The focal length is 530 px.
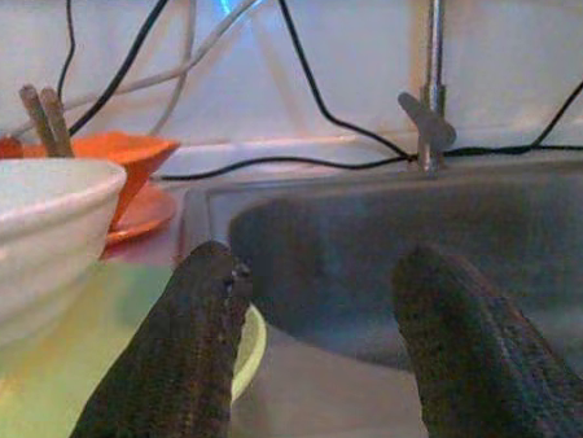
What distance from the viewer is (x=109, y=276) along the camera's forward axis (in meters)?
0.238

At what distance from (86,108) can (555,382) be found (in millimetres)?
528

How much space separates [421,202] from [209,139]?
9.10 inches

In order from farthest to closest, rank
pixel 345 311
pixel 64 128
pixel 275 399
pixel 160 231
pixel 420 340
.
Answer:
pixel 345 311
pixel 160 231
pixel 64 128
pixel 275 399
pixel 420 340

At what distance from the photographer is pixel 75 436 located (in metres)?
0.061

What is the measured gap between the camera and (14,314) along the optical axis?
0.123 metres

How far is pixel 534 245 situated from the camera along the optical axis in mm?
540

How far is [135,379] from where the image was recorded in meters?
0.064

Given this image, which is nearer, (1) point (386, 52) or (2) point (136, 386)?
(2) point (136, 386)

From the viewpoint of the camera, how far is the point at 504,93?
1.993ft

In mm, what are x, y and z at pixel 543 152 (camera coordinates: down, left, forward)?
(-76, -289, 608)

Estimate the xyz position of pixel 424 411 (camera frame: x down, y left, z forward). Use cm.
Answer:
(3.2, -2.2, 8.6)

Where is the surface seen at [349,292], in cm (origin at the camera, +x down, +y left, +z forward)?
(7.3, -5.6, 51.2)

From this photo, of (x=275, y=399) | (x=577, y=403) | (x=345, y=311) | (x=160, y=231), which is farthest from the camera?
(x=345, y=311)

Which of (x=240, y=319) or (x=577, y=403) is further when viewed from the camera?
(x=240, y=319)

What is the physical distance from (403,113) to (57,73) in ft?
1.191

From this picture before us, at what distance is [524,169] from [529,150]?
0.076m

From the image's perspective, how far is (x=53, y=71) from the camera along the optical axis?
0.508 meters

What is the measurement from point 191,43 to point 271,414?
0.430m

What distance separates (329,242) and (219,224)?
0.137 m

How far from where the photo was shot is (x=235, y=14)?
49.3 cm

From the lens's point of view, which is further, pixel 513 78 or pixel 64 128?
pixel 513 78

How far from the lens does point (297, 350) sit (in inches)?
7.79
